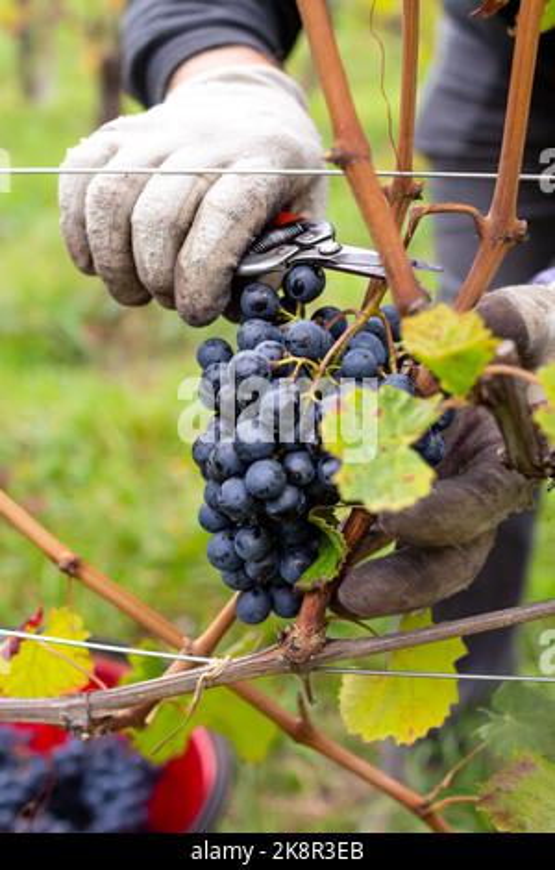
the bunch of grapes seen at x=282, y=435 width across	9.9 centimetres
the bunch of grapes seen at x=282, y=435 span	15.4 centimetres
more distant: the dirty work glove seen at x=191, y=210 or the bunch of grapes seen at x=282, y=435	the dirty work glove
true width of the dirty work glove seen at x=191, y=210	9.0 centimetres
